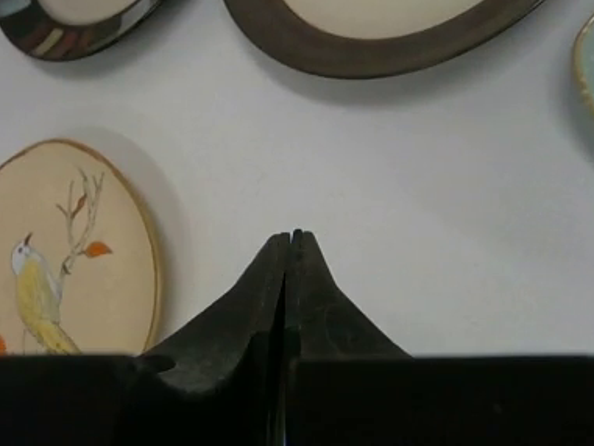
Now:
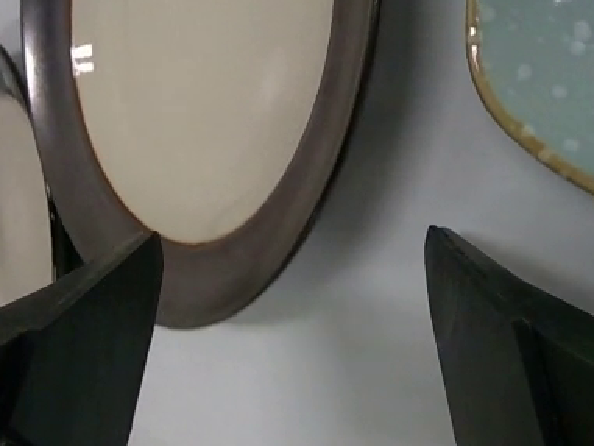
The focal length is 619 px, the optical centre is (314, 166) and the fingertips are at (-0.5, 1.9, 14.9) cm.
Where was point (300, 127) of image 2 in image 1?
[446, 16]
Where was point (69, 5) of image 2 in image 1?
out of view
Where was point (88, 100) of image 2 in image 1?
out of view
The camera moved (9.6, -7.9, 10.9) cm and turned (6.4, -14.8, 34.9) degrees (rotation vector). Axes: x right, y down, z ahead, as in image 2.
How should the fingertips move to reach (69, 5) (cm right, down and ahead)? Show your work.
In image 1: out of view, so can't triangulate
Depth ≈ 28.1 cm
Right of the camera ≈ -11.3 cm
Down from the camera ≈ -7.4 cm
Offset = (right, down, depth) − fingertips = (-11.3, -7.4, 28.1) − (-0.5, 1.9, 14.9) = (-10.8, -9.3, 13.2) cm
Between the fingers? no
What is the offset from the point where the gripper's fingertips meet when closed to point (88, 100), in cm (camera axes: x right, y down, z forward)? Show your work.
In image 1: out of view, so can't triangulate
Depth ≈ 27.8 cm
Right of the camera ≈ -10.3 cm
Down from the camera ≈ -3.0 cm
Offset = (right, down, depth) − fingertips = (-10.3, -3.0, 27.8) − (-0.5, 1.9, 14.9) = (-9.8, -4.9, 12.9) cm
Between the fingers? no
